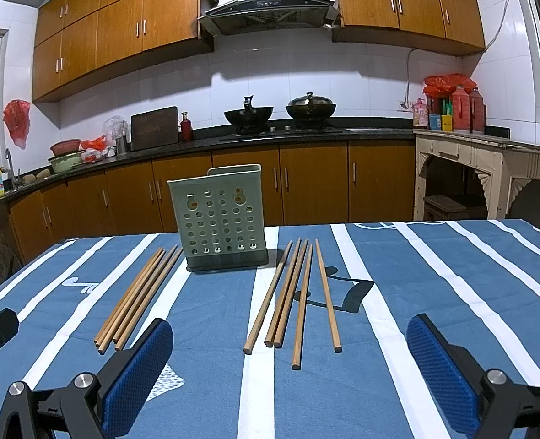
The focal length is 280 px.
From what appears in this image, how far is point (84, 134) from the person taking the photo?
2095 millimetres

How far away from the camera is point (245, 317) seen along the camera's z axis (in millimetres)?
308

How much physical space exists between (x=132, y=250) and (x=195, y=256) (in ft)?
0.62

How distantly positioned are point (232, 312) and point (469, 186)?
1732mm

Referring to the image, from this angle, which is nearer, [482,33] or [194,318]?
[194,318]

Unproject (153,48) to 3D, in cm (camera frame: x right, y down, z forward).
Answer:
(-79.8, -115.7, 154.1)

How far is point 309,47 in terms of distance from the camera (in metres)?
1.81

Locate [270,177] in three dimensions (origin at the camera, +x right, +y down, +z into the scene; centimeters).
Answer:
(0.3, -23.5, 157.2)

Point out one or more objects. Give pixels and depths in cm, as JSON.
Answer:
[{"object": "cream side table", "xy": [506, 170], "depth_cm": 68.0}, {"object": "green perforated utensil holder", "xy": [221, 220], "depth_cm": 40.3}]

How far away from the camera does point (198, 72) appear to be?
1917mm

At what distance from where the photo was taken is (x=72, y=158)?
1.90 m

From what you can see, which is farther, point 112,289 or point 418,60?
point 418,60

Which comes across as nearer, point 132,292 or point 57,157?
point 132,292

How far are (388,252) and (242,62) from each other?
6.373 feet

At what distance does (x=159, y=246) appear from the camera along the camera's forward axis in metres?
0.53

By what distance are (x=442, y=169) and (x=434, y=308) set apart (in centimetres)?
146.4

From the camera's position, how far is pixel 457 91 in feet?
4.88

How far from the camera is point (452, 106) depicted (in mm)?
1570
